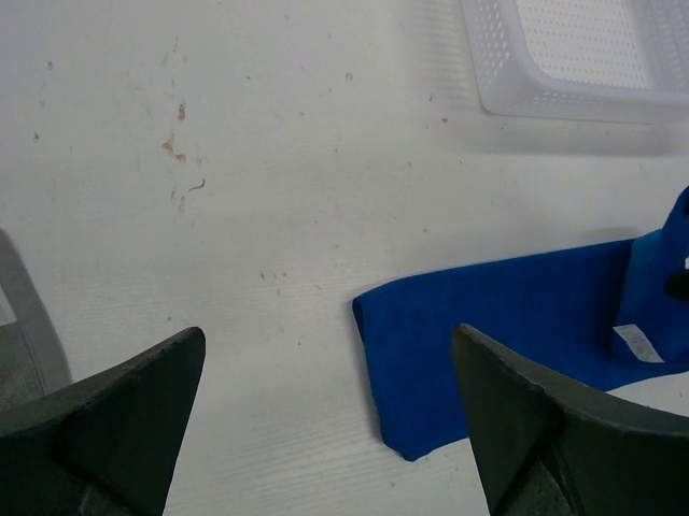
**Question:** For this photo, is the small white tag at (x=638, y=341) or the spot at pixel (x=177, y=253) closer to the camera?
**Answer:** the spot at pixel (x=177, y=253)

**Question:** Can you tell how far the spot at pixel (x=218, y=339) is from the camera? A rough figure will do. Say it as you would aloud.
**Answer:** thirty-two centimetres

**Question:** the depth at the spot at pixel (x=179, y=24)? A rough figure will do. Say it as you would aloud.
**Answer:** thirty-seven centimetres

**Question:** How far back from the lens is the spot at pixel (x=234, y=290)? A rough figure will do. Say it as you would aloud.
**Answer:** thirty-four centimetres

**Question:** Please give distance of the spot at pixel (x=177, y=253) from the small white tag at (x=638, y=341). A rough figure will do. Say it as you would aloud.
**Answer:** forty-one centimetres

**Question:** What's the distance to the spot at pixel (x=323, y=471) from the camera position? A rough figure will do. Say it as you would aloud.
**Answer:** thirty-three centimetres

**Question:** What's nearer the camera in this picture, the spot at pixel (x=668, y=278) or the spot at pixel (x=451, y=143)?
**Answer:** the spot at pixel (x=668, y=278)

